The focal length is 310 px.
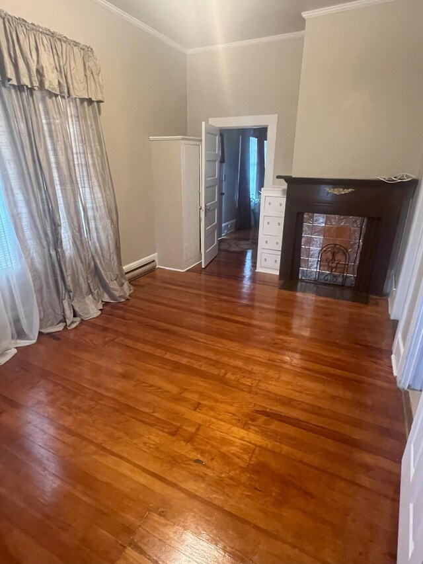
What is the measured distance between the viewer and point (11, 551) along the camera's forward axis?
1183 mm

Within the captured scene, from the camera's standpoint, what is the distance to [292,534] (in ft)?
4.05

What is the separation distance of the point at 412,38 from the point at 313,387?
10.6ft

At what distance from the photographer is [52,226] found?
2578 millimetres

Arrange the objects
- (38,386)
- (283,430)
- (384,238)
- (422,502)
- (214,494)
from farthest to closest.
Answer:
1. (384,238)
2. (38,386)
3. (283,430)
4. (214,494)
5. (422,502)

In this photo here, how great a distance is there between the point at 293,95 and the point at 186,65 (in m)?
1.59

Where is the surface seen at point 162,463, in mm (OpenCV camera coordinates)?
(-246, 907, 1525)

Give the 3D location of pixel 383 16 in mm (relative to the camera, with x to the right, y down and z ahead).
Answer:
(1590, -2463, 2832)

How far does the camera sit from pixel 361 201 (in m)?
3.21

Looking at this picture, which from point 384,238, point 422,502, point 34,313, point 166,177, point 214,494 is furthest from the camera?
point 166,177

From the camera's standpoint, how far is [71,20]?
8.57 ft

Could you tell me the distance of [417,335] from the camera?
1.85 metres

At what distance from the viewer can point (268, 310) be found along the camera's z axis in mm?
3111

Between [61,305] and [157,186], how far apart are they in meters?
1.99

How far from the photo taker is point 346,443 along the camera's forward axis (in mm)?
1630

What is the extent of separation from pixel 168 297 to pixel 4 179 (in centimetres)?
181

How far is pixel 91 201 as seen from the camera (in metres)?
2.90

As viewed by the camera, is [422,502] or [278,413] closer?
[422,502]

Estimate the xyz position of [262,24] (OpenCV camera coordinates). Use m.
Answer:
(0.56, -2.80, 3.33)

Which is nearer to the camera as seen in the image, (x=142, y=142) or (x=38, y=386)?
(x=38, y=386)

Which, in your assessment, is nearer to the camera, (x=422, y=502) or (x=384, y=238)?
(x=422, y=502)

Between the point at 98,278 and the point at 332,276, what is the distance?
2.69 m

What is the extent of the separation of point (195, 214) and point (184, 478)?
334cm
